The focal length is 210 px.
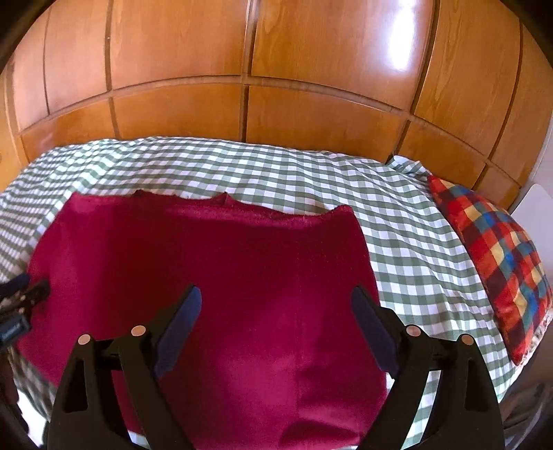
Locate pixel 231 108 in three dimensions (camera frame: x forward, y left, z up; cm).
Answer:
(42.6, 10.4, 28.4)

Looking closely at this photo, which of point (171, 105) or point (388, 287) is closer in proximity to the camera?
point (388, 287)

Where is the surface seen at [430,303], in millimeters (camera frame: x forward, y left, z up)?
(215, -198, -92)

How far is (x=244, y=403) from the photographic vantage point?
0.380ft

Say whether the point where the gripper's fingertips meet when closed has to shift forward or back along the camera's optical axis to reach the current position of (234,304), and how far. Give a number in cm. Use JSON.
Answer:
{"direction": "forward", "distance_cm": 3.8}

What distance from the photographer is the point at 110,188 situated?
28.5cm

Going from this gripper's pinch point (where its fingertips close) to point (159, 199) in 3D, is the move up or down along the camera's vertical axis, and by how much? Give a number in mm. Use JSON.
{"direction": "up", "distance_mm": 78}

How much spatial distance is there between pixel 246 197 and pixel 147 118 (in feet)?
1.35

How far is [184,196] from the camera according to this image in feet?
0.91

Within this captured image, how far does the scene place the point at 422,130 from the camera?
16.06 inches

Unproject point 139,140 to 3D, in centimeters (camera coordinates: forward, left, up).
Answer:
(40.5, 33.1, 22.2)

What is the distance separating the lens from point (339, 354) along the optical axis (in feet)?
0.47

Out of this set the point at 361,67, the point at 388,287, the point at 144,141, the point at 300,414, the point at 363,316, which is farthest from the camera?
the point at 144,141

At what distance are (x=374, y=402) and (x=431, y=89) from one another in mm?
591

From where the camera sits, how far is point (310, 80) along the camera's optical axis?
14.46 inches

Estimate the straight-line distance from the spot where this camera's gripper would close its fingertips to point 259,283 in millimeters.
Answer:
56

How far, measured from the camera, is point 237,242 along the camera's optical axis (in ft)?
0.69

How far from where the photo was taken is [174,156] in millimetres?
351

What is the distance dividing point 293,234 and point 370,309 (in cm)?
14.5

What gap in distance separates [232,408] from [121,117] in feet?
2.20

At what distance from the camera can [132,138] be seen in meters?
0.47

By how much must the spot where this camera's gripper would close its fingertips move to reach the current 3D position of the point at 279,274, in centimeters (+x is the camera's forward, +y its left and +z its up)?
(6.0, -0.1, 0.0)

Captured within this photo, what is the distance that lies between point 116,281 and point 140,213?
87 millimetres

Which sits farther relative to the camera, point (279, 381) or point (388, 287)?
point (388, 287)

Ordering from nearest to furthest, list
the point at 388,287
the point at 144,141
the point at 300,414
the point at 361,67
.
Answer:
the point at 300,414
the point at 388,287
the point at 361,67
the point at 144,141

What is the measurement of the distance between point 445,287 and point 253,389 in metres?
0.29

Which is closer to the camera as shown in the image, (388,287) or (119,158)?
(388,287)
